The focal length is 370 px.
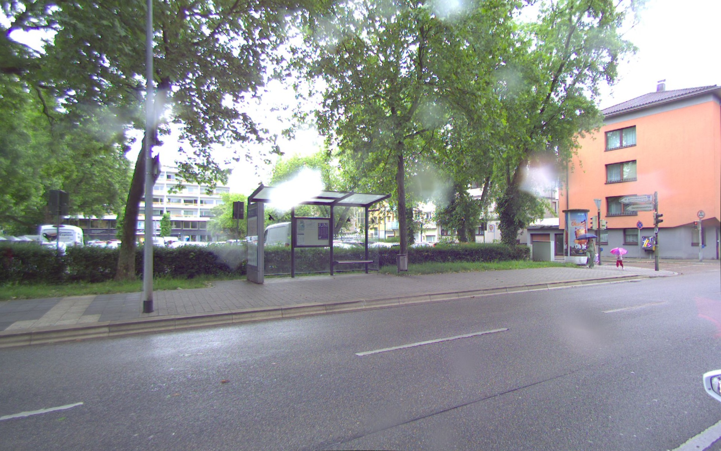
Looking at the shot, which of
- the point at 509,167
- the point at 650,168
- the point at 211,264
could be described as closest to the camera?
the point at 211,264

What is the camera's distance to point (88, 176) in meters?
51.3

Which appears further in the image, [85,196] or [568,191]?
[85,196]

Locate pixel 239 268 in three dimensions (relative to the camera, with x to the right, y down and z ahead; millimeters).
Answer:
(-4613, 1428, 13798)

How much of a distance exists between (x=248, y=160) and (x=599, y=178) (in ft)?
104

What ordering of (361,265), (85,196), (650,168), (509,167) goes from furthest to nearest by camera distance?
1. (85,196)
2. (650,168)
3. (509,167)
4. (361,265)

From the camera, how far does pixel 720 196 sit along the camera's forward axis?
96.8ft

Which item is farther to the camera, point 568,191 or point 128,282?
point 568,191

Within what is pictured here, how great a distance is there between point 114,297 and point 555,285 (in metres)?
12.6

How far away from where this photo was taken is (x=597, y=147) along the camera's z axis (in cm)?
3299

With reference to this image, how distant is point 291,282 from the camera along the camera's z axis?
10.7 meters

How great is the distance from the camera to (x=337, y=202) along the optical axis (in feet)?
45.2

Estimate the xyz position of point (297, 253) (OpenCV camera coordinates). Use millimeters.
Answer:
(-2788, 1024, 15652)

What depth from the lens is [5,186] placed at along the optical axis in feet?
64.4

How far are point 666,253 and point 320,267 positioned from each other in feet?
94.7

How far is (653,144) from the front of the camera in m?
29.5

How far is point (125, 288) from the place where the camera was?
9312mm

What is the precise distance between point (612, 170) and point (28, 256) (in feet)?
127

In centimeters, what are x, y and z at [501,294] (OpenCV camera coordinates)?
(378, 173, 1011)

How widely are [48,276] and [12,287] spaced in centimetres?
253

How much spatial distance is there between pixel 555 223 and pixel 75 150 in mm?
38655

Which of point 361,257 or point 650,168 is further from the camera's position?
point 650,168

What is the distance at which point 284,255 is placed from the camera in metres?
14.8
